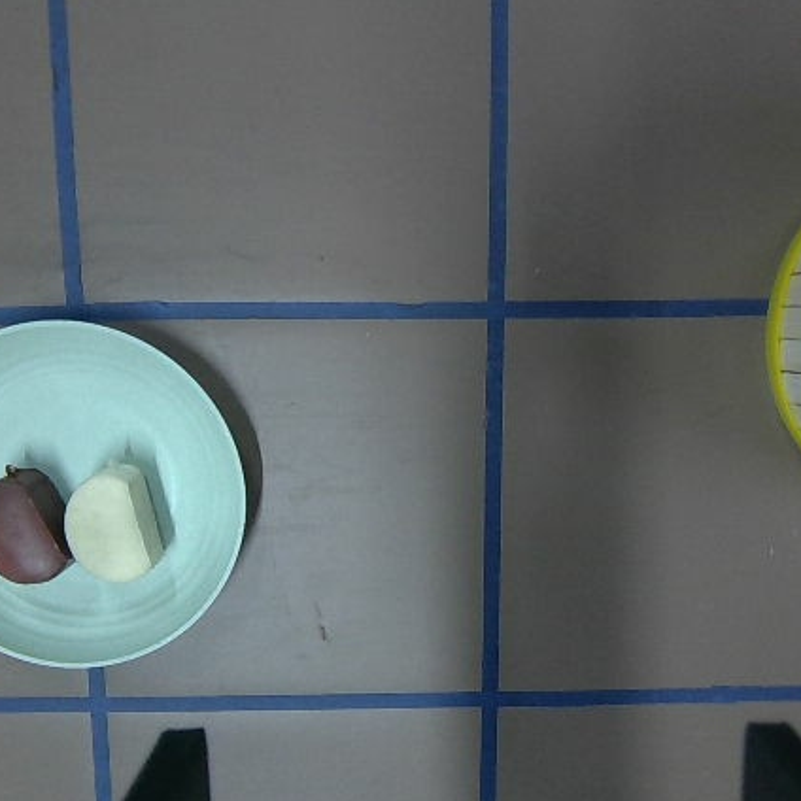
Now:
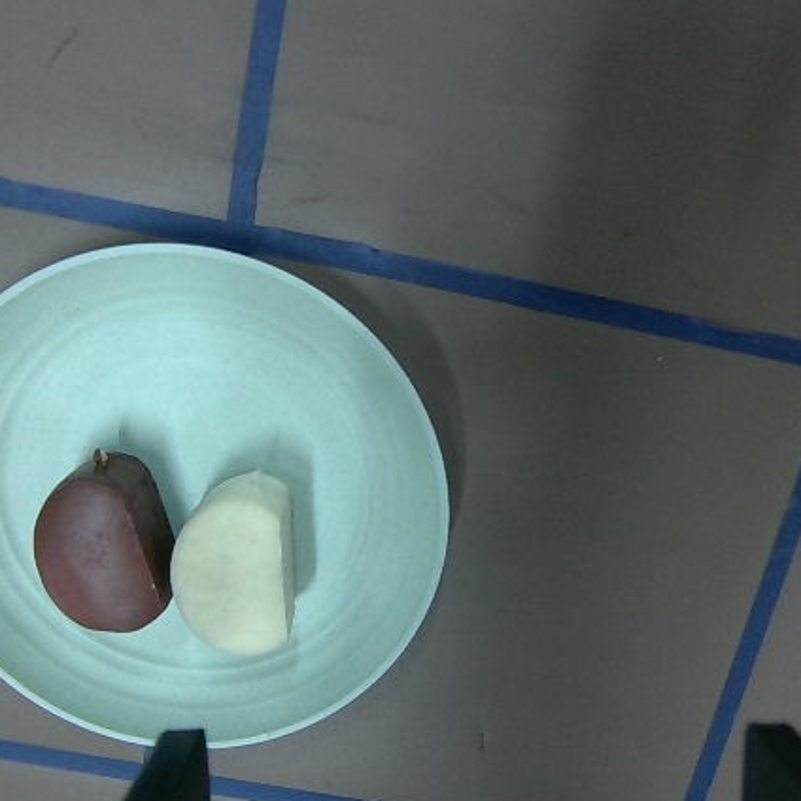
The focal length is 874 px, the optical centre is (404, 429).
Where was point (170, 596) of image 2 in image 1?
[69, 550]
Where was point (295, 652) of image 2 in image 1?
[173, 586]
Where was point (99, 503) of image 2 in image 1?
[10, 495]
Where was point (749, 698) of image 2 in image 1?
[504, 562]
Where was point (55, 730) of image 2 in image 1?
[25, 681]
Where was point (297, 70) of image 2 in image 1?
[89, 204]
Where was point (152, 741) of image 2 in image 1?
[82, 664]
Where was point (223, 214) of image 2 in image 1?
[64, 301]
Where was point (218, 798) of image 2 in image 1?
[148, 713]
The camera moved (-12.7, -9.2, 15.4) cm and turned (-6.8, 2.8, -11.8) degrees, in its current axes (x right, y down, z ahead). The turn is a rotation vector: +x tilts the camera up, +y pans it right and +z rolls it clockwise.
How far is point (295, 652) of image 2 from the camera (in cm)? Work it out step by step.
In image 1: (173, 586)
Lens distortion: small
With the camera's turn undone = (173, 586) rotated by (6.8, -2.8, 11.8) degrees = (113, 428)
Disparity in y = 428 - 652 = -224 px
Pixels from centre = 428 - 429 = -1 px
Depth = (focal length * move down - pixels from centre * move ahead) / disparity = (874 * (-9.2) - (-1) * 15.4) / (-224) = (-8040.8 - (-15.4)) / (-224) = -8025.4 / (-224) = 35.8 cm
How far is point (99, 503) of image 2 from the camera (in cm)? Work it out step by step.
In image 1: (10, 495)
Lens distortion: small
With the camera's turn undone = (10, 495) rotated by (6.8, -2.8, 11.8) degrees = (-38, 303)
Disparity in y = 303 - 503 = -200 px
Pixels from centre = 303 - 429 = -126 px
Depth = (focal length * move down - pixels from centre * move ahead) / disparity = (874 * (-9.2) - (-126) * 15.4) / (-200) = (-8040.8 - (-1940.4)) / (-200) = -6100.4 / (-200) = 30.5 cm
